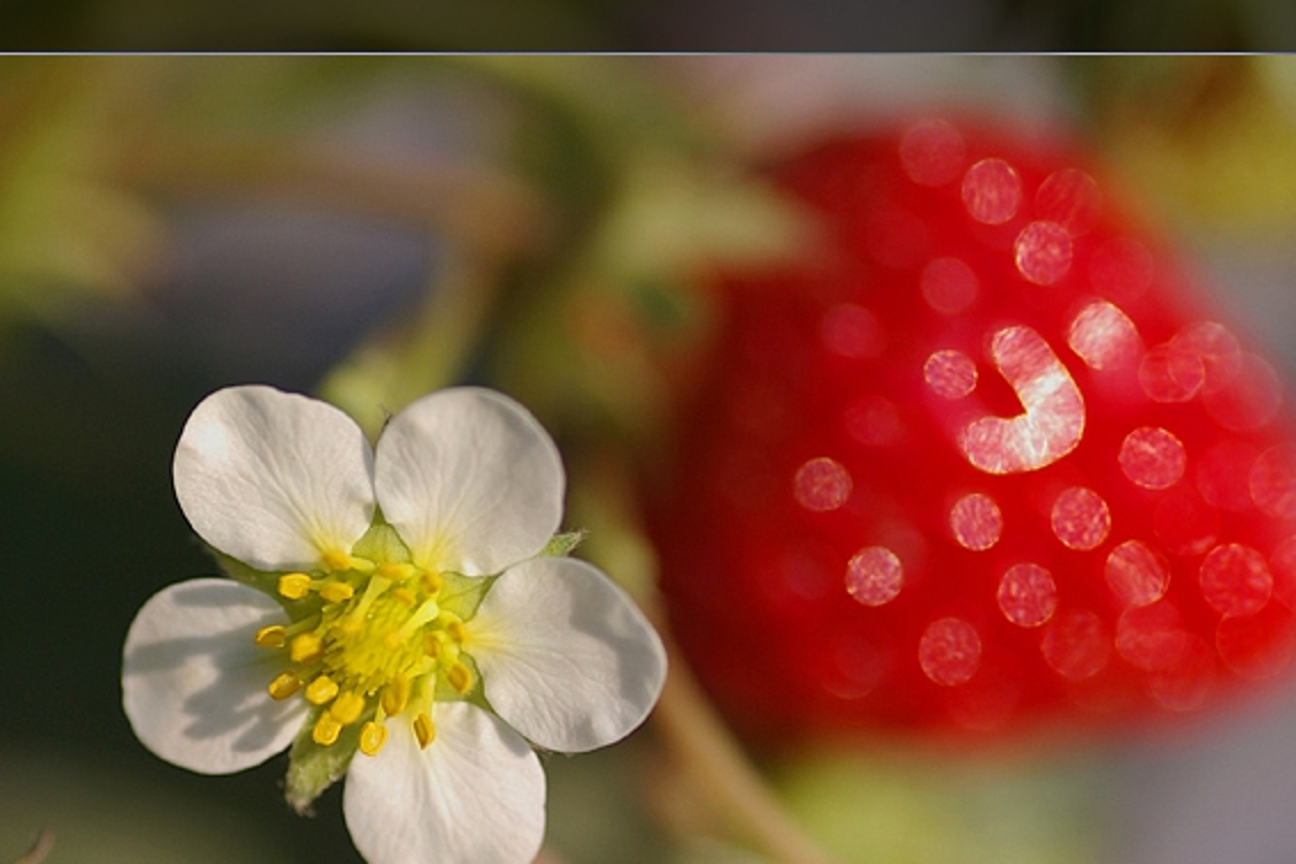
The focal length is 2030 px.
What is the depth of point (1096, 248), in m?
0.106
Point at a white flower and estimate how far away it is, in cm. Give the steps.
Pixel: (392, 625)
Edge pixels: (177, 451), (593, 748)
Size in the image = sqrt((593 - 177)^2 + (748 - 451)^2) = 511 px
Real size: about 1.9 cm
Depth = focal length * real size / size in the image = 2030 * 1.9 / 511 = 7.5 cm
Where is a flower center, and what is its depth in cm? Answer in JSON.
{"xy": [369, 645], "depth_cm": 7.5}
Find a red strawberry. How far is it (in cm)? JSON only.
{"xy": [984, 462], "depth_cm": 9.7}
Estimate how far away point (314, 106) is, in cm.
10.5
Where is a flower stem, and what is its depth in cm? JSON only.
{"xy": [776, 821], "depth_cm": 10.3}
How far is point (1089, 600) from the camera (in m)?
0.100
